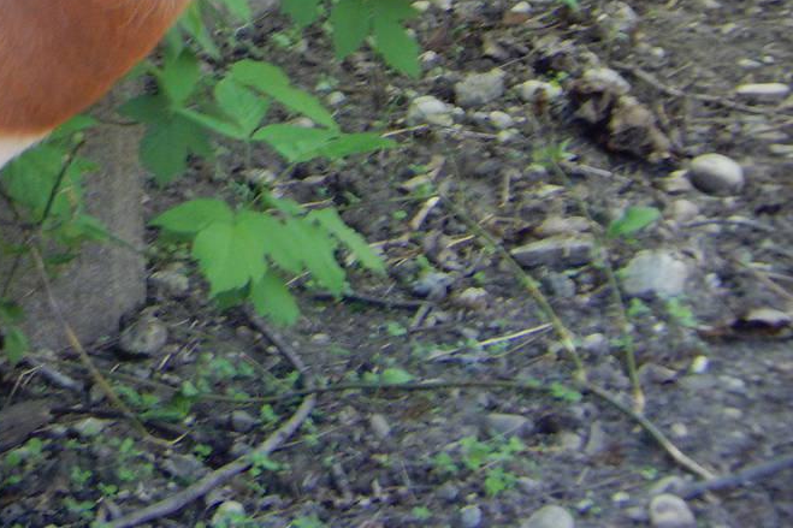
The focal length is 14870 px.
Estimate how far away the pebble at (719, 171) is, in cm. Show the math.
Edge pixels: (686, 174), (744, 174)
Real size ~ 5.4 cm
Size in pixels = 744 - 686 = 58 px
Distance from the camera = focal length * real size / size in pixels = 14870 * 5.4 / 58 = 1384.4 cm
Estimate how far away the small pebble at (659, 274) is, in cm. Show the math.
Edge pixels: (618, 273), (690, 273)
Real size ~ 6.0 cm
Size in pixels = 690 - 618 = 72 px
Distance from the camera = focal length * real size / size in pixels = 14870 * 6.0 / 72 = 1239.2 cm
